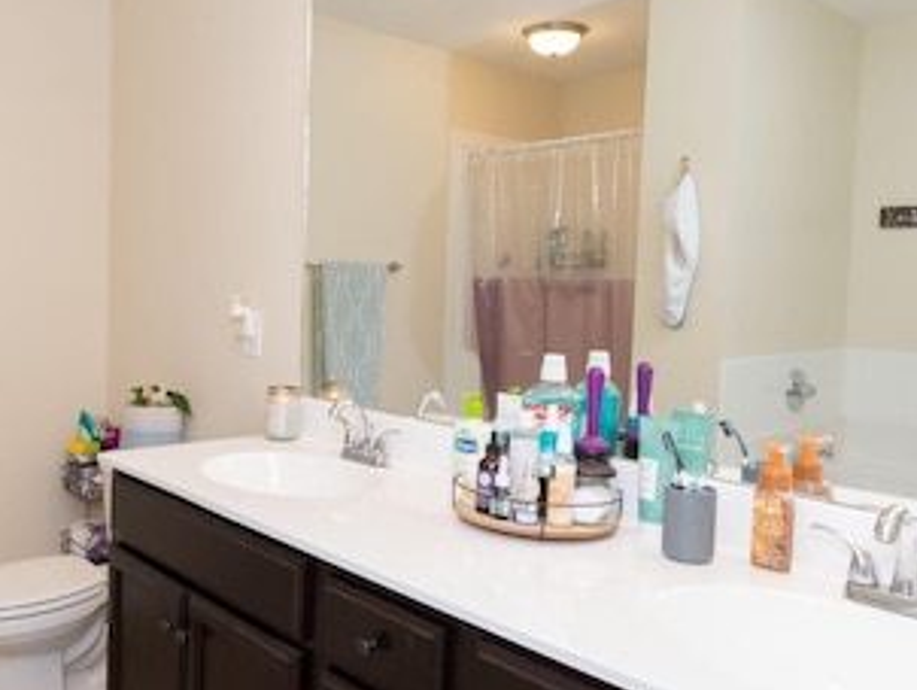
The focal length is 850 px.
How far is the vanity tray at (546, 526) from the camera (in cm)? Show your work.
Edges: (454, 514), (619, 528)
Actual span ≈ 26.8 cm
Span in pixels = √((619 − 454)² + (528 − 514)²) = 166 px
Distance from the camera = focal length × actual span ÷ span in pixels = 850 × 26.8 ÷ 166 = 137.2 cm
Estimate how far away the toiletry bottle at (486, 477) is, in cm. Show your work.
Edges: (492, 430), (481, 514)
Actual span ≈ 14.5 cm
Span in pixels = √((492 − 481)² + (514 − 430)²) = 85 px
Distance from the camera = focal length × actual span ÷ span in pixels = 850 × 14.5 ÷ 85 = 145.0 cm
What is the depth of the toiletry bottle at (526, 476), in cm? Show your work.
Edges: (523, 427), (526, 524)
Actual span ≈ 15.9 cm
Span in pixels = √((526 − 523)² + (524 − 427)²) = 97 px
Distance from the camera = focal length × actual span ÷ span in pixels = 850 × 15.9 ÷ 97 = 139.3 cm
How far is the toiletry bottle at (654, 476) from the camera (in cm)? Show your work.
Edges: (657, 416), (655, 524)
Actual span ≈ 18.4 cm
Span in pixels = √((657 − 655)² + (524 − 416)²) = 108 px
Distance from the camera = focal length × actual span ÷ span in pixels = 850 × 18.4 ÷ 108 = 144.8 cm
